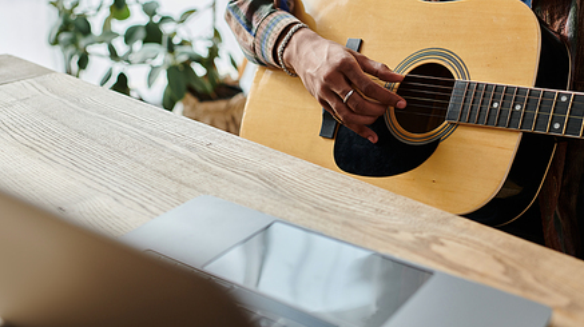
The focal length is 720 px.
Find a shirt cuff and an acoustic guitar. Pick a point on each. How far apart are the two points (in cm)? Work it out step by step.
Shirt cuff: at (271, 36), depth ≈ 123.2 cm
Acoustic guitar: at (444, 92), depth ≈ 106.0 cm
Difference across the image ≈ 28.5 cm
Depth difference = 123.2 − 106.0 = 17.2 cm
Straight-line distance = √(difference across the image² + depth difference²) = √(28.5² + 17.2²) = 33.3 cm
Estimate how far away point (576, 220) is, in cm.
109.8
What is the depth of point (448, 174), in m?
1.036
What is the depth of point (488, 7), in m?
1.057
